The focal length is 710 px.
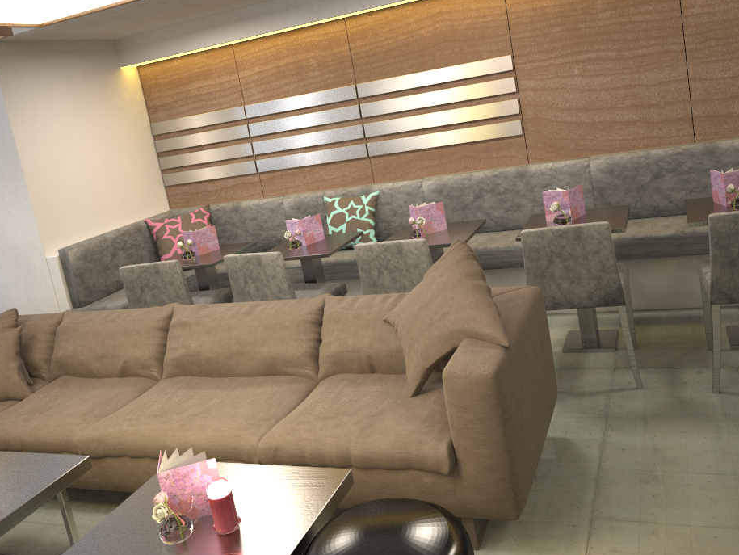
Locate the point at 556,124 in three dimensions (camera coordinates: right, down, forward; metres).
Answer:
(1.16, -0.95, 4.37)

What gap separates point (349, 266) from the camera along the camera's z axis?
4.56m

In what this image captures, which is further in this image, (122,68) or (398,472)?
(122,68)

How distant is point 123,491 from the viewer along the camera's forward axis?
2.87m

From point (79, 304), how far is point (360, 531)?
3.38 m

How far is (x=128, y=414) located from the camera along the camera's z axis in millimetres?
2884

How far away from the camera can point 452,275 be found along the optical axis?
246cm

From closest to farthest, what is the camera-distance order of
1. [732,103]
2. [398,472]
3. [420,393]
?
1. [398,472]
2. [420,393]
3. [732,103]

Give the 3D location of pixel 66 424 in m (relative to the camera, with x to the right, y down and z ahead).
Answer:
(-1.22, 0.59, 2.93)

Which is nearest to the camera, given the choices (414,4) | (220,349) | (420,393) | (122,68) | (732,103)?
(420,393)

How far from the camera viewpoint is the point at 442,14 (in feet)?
14.5

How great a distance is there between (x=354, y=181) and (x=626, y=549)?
3255 mm

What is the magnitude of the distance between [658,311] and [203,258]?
2.67 m

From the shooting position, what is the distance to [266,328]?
3000mm

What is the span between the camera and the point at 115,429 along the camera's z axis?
279 cm

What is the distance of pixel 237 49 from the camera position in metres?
5.02

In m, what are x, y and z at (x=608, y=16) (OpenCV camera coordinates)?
(1.40, -1.52, 4.07)

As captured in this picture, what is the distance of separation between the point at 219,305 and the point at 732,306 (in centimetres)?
270

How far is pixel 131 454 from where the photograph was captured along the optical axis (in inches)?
108

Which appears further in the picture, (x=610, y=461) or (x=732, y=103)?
(x=732, y=103)

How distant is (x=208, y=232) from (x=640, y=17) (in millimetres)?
2910

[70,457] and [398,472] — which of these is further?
[70,457]

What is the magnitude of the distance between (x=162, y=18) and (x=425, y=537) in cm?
391
